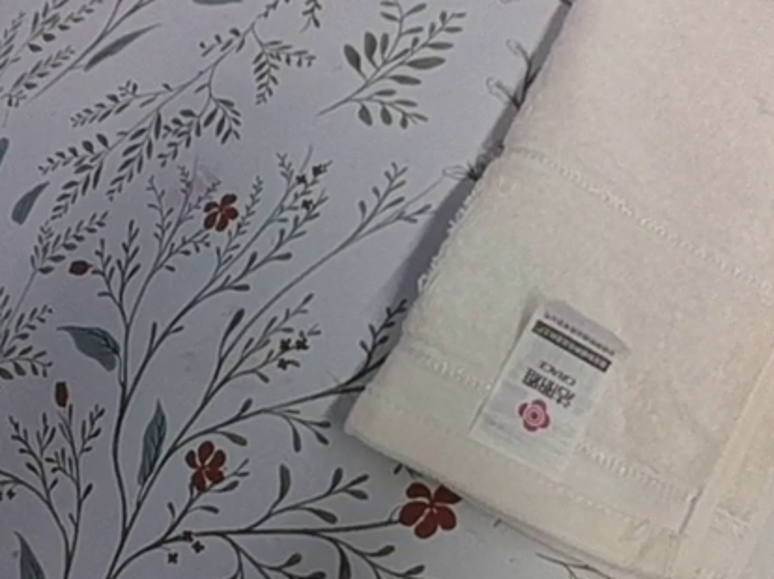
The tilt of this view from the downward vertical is 19 degrees.
